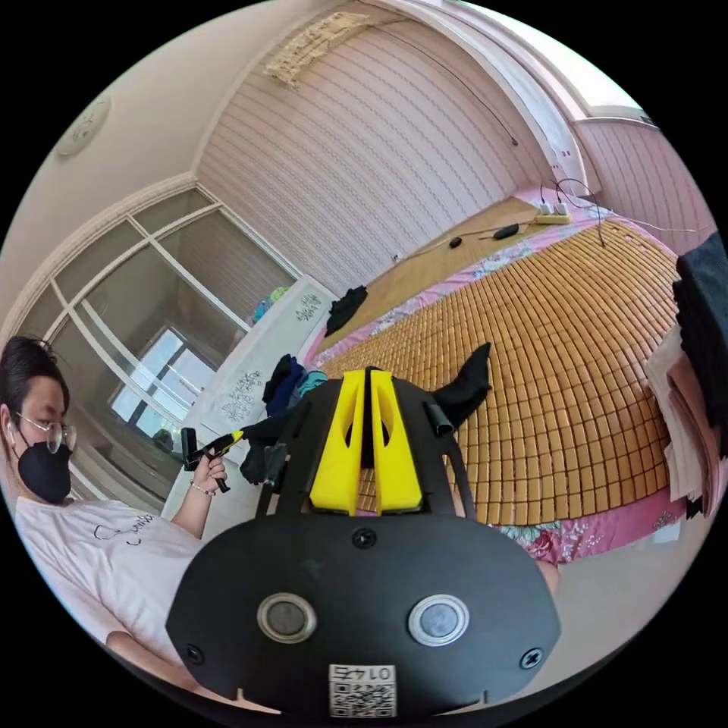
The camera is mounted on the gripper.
| the point at column 529, row 274 z-depth | 2.0 ft. |
| estimated depth of the point at column 439, row 191 | 4.3 ft. |
| lens-to-point at column 553, row 392 distance | 1.2 ft. |
| camera proximity the point at column 382, row 274 vs the point at column 255, row 387 | The point at column 255, row 387. |
| lens-to-point at column 456, row 243 distance | 3.9 ft. |
| camera depth of the point at column 306, row 196 | 5.2 ft. |
| the point at column 306, row 196 to the point at column 529, row 274 straight line | 6.6 ft. |
